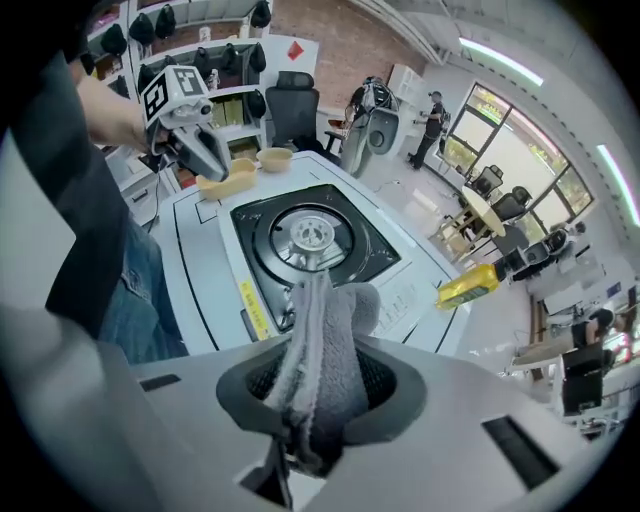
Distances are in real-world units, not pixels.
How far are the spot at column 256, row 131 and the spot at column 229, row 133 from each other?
0.9 feet
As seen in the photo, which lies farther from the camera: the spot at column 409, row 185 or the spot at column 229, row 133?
The spot at column 409, row 185
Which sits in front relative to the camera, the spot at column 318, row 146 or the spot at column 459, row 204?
The spot at column 318, row 146
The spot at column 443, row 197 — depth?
8.3 feet
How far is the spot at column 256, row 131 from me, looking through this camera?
3.9 feet
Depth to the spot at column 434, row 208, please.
7.1 feet
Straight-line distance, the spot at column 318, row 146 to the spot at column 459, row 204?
10.9 feet
